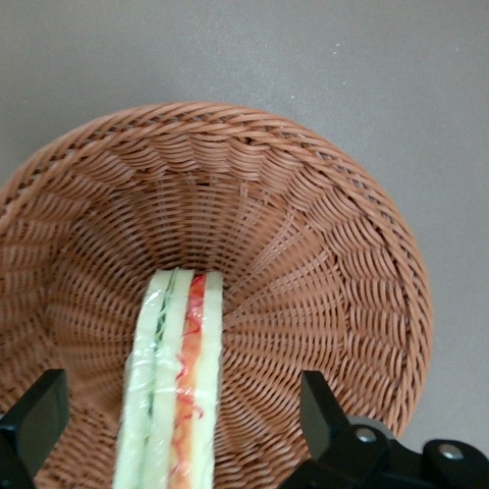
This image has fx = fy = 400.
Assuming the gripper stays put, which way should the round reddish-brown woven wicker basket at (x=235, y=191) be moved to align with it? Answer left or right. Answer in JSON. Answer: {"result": "left"}
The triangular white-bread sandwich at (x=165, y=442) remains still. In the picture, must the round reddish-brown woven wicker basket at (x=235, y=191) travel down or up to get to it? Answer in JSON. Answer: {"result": "down"}
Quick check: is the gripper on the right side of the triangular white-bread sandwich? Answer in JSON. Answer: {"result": true}
